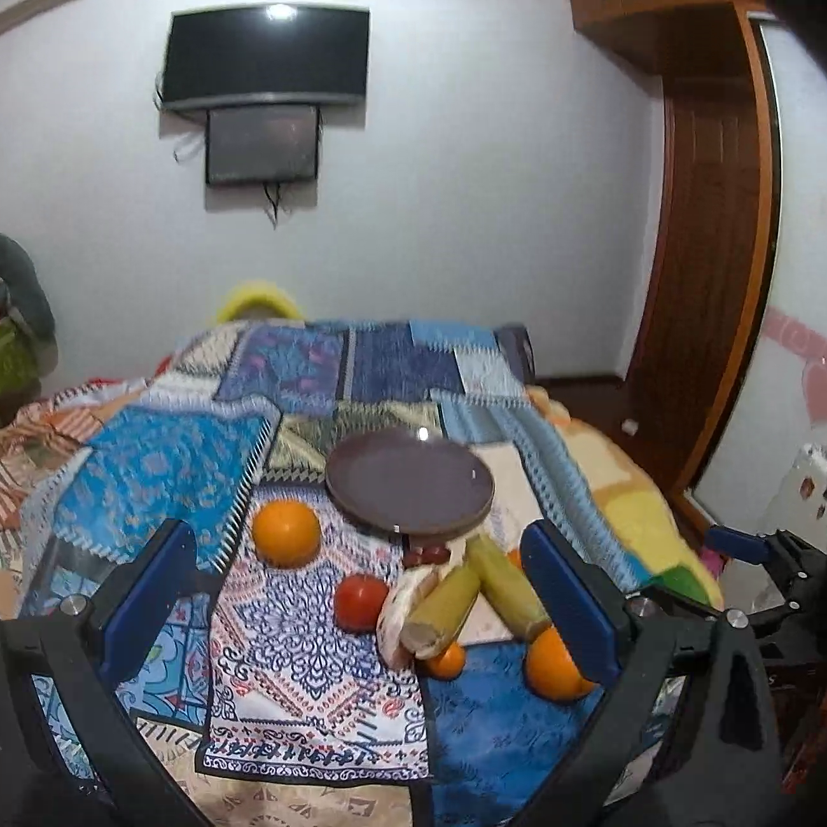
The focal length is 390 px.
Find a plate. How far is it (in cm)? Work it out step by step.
Position in the image: (402, 481)
Edge pixels: (326, 482), (493, 482)
Size in the image = 493 - 326 = 167 px
Real size: about 19.1 cm
Distance from the camera = focal length * real size / size in the image = 390 * 19.1 / 167 = 44.6 cm
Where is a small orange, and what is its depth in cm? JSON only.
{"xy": [285, 527], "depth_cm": 33.2}
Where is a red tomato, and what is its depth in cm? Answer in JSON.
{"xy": [359, 595], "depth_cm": 27.3}
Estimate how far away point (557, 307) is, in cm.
175.3
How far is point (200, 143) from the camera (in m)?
1.069
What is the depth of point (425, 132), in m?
1.220
